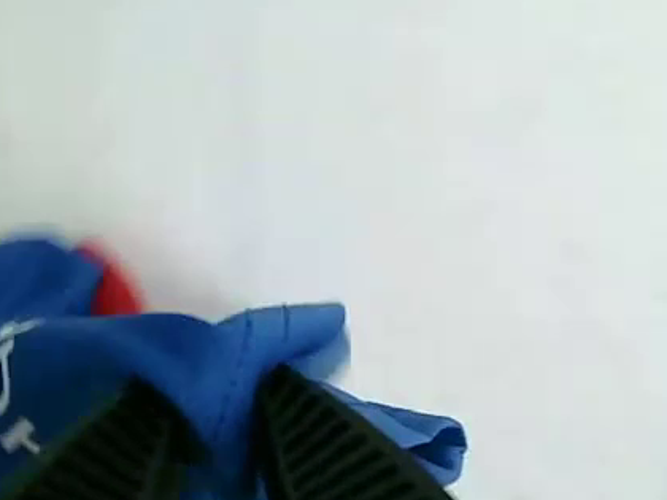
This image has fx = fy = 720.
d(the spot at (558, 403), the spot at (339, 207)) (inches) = 4.9
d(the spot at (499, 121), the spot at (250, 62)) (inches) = 4.6
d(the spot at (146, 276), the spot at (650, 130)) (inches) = 8.9
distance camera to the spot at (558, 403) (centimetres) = 31.3
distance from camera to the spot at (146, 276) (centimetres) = 32.8
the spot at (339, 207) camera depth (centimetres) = 32.7
